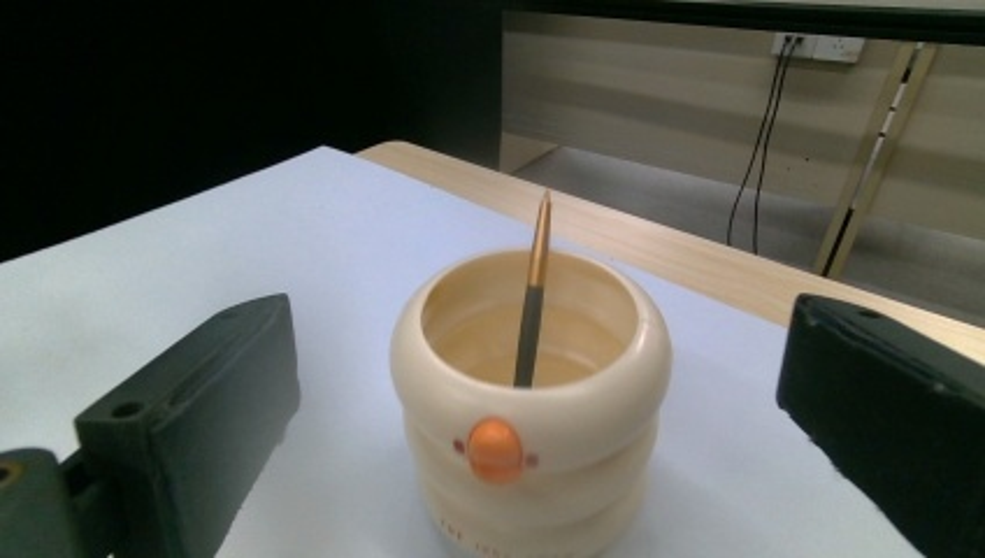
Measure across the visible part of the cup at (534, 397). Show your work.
True size ~ 8.8 cm
Endpoints: (398, 397), (663, 397)
Size in the image = 663 - 398 = 265 px
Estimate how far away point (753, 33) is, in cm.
118.1
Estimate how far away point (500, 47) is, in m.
1.276
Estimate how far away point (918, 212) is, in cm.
116.3
